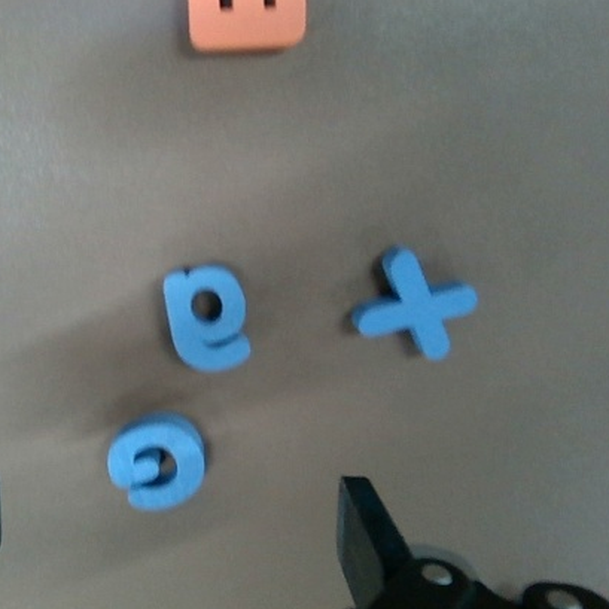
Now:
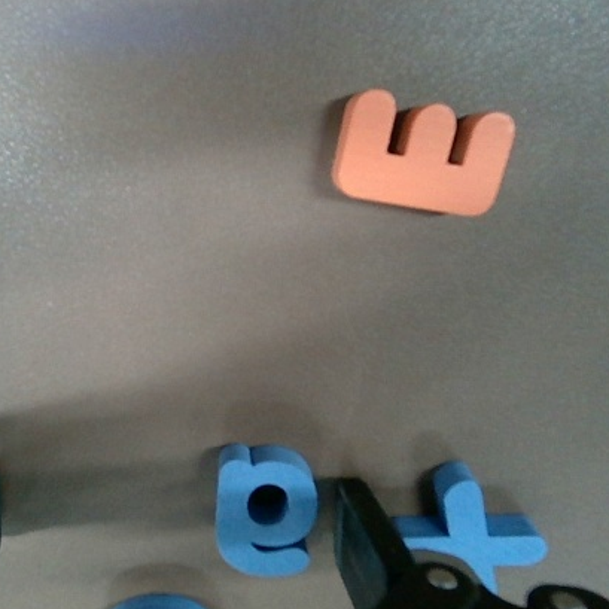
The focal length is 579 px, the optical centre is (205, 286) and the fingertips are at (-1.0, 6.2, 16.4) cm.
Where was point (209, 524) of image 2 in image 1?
[168, 340]
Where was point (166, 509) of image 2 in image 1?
[133, 338]
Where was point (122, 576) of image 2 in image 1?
[112, 405]
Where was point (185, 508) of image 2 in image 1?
[147, 333]
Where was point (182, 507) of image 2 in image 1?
[145, 333]
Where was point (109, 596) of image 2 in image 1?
[105, 426]
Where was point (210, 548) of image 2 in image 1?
[174, 360]
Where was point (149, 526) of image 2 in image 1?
[123, 355]
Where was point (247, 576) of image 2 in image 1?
[207, 374]
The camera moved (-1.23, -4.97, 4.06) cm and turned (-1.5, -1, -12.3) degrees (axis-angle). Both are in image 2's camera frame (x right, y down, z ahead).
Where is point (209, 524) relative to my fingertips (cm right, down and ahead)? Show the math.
Same point in image 1: (168, 340)
Lens distortion: small
Corrected for the turn = (168, 340) rotated by (1.5, 1, 12.3) degrees = (169, 317)
Parallax in y = 317 − 524 = -207 px
Pixels from centre = 317 − 286 = 31 px
Depth = (focal length × move down − pixels from centre × move ahead) / parallax = (579 × (-4.97) − 31 × 4.06) / (-207) = (-2877.63 − 125.86) / (-207) = -3003.49 / (-207) = 14.5 cm
Right of the camera = (x − centre x) × depth / focal length = (209 − 205) × 14.5 / 579 = 0.1 cm
Down from the camera = (y − centre y) × depth / focal length = (524 − 286) × 14.5 / 579 = 6.0 cm
Offset = (right, down, depth) − fingertips = (0.1, 6.0, 14.5) − (-1.0, 6.2, 16.4) = (1.1, -0.2, -1.9) cm
Between the fingers? yes
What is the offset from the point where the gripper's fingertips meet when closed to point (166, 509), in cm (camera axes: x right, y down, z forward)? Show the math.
Same point in image 1: (133, 338)
Lens distortion: small
Corrected for the turn = (133, 338) rotated by (1.5, 1, 12.3) degrees = (136, 307)
Parallax in y = 307 − 509 = -202 px
Pixels from centre = 307 − 286 = 21 px
Depth = (focal length × move down − pixels from centre × move ahead) / parallax = (579 × (-4.97) − 21 × 4.06) / (-202) = (-2877.63 − 85.26) / (-202) = -2962.89 / (-202) = 14.7 cm
Right of the camera = (x − centre x) × depth / focal length = (166 − 205) × 14.7 / 579 = -1.0 cm
Down from the camera = (y − centre y) × depth / focal length = (509 − 286) × 14.7 / 579 = 5.7 cm
Offset = (right, down, depth) − fingertips = (-1.0, 5.7, 14.7) − (-1.0, 6.2, 16.4) = (0.0, -0.5, -1.7) cm
Between the fingers? yes
